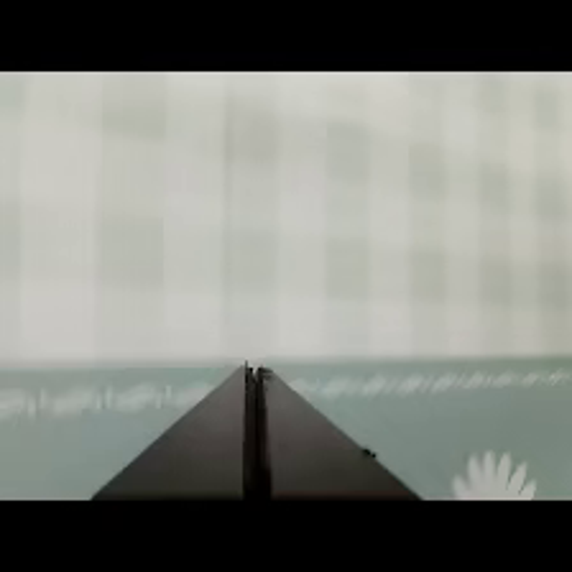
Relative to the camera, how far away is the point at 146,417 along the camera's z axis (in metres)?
0.344

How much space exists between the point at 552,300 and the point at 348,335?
23.0cm

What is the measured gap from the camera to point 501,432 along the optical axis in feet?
1.614

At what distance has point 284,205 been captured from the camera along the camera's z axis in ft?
1.306

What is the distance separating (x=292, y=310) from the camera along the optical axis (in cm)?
39.7

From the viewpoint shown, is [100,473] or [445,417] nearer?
[100,473]

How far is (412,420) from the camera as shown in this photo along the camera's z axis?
44.5cm

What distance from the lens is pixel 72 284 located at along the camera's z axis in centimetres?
32.6

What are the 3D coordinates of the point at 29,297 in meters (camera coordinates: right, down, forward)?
(-0.122, 0.001, 0.315)

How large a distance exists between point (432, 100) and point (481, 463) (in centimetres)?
28.5

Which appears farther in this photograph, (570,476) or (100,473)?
(570,476)

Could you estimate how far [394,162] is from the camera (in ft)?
1.476

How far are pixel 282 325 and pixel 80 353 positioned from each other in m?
0.128

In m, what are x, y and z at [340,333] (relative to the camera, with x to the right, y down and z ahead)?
(0.050, 0.025, 0.417)

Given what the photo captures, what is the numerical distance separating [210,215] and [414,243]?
0.553ft

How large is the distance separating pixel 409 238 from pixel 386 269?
33 millimetres

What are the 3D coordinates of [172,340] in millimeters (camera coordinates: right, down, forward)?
(-54, 26, 354)

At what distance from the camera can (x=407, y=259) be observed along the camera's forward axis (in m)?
0.452

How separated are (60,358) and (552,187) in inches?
17.75

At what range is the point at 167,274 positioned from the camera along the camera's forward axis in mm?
354

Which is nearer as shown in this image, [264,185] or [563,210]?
[264,185]
